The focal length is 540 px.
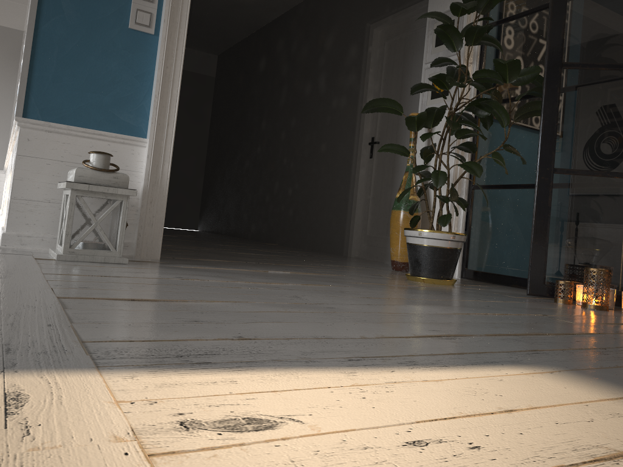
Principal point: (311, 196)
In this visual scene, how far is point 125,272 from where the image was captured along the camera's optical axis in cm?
200

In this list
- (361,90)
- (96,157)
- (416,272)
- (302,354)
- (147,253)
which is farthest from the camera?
(361,90)

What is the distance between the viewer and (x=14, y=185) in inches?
95.0

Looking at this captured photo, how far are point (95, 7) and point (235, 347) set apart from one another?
7.10 ft

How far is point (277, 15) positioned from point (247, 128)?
62.7 inches

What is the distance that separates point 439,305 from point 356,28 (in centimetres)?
410

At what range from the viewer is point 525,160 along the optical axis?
3.40 m

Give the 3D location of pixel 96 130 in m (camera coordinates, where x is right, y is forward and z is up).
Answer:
(-1.02, 2.56, 0.32)

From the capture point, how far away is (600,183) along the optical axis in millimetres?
2709

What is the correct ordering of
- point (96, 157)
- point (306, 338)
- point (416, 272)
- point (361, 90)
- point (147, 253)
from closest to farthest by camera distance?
point (306, 338) → point (96, 157) → point (147, 253) → point (416, 272) → point (361, 90)

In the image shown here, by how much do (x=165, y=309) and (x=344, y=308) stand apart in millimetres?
572

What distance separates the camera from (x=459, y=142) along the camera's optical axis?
3.75m

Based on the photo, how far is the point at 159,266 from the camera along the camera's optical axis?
7.87 ft

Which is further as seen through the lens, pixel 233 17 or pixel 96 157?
pixel 233 17

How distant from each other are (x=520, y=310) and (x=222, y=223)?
6333 millimetres

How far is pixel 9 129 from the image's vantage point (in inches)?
301

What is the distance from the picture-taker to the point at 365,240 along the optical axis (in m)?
5.11

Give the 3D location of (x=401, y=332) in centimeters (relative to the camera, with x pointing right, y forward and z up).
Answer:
(22, 134, -34)

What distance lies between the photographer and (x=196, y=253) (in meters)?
3.41

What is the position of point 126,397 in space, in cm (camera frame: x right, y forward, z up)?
(-23, 68, -26)

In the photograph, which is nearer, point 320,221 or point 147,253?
point 147,253

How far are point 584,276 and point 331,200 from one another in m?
3.20

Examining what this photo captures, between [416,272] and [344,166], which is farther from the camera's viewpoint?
[344,166]
